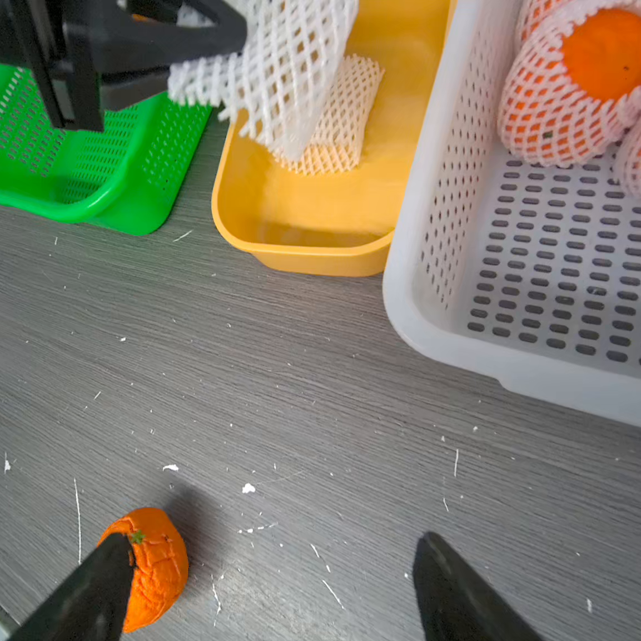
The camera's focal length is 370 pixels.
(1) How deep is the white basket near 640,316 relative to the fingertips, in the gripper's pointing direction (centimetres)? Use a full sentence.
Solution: To be level with the white basket near 640,316, the gripper must still advance 15 cm.
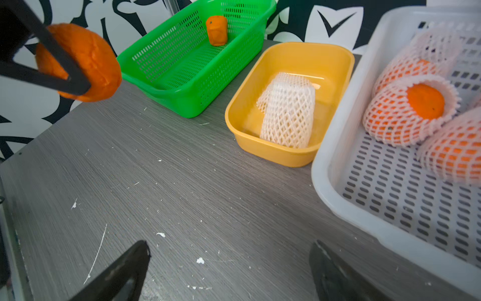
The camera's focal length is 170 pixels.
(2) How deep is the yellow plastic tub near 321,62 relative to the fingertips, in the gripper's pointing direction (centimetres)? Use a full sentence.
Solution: To be level with the yellow plastic tub near 321,62, the gripper must still advance 32 cm.
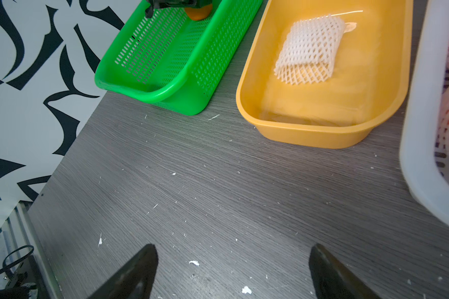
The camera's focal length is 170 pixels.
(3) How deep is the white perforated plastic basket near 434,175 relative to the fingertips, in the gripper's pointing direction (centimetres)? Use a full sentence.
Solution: To be level with the white perforated plastic basket near 434,175, the gripper must still advance 1 cm.
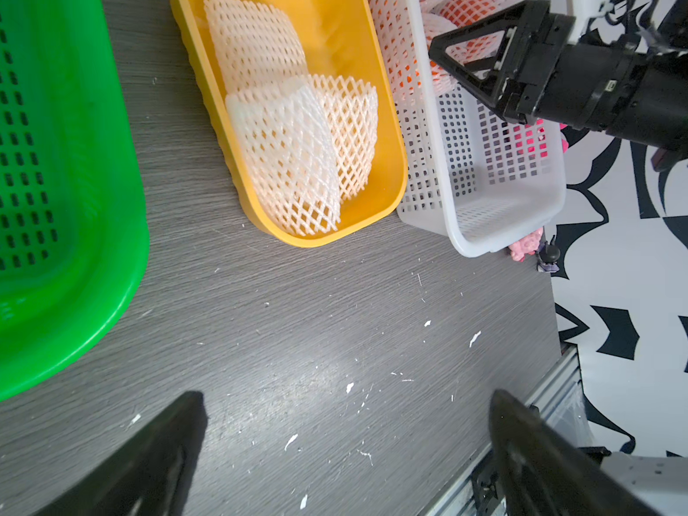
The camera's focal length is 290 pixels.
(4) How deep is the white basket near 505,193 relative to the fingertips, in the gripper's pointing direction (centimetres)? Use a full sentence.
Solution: To be level with the white basket near 505,193, the gripper must still advance 36 cm.
